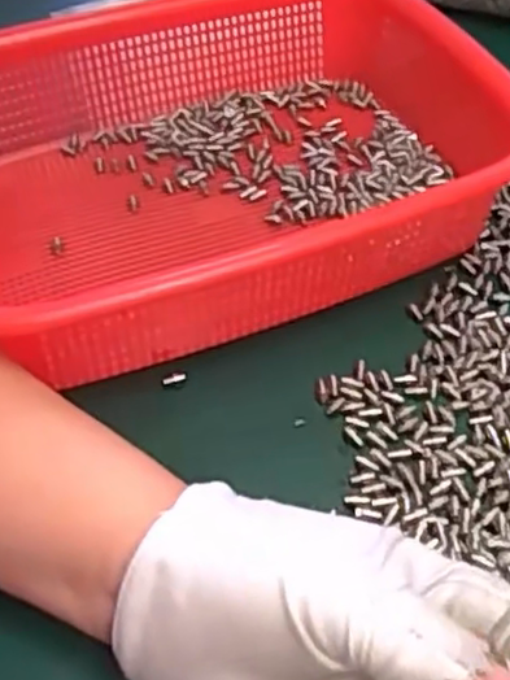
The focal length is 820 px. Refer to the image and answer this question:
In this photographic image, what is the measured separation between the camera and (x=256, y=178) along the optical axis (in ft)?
1.47

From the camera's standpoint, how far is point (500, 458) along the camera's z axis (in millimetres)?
336

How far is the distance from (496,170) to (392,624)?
0.660 feet

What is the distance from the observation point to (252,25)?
0.47 meters

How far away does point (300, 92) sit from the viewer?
19.32 inches

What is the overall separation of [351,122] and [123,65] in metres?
0.14

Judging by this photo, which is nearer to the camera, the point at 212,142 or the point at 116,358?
the point at 116,358

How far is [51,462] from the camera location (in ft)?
0.92

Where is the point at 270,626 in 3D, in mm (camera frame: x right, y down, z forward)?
(4, 73, 231)

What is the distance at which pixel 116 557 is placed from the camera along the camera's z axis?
0.26 meters

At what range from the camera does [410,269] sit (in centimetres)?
39.2

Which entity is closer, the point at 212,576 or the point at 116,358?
the point at 212,576

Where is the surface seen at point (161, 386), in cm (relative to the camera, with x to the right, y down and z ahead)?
(-4.1, 1.8, 37.0)

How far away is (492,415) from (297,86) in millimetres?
249

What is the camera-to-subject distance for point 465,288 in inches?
15.51

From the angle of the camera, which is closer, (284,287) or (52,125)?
(284,287)

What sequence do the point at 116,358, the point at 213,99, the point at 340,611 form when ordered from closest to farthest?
1. the point at 340,611
2. the point at 116,358
3. the point at 213,99

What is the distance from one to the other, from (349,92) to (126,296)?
25.5 centimetres

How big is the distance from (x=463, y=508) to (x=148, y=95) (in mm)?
294

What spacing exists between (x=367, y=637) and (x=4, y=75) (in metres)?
0.34

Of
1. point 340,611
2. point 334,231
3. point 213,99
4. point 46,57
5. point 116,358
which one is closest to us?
point 340,611

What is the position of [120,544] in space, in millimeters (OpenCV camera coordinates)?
(-39, 57, 256)

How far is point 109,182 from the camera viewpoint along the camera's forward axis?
17.64 inches
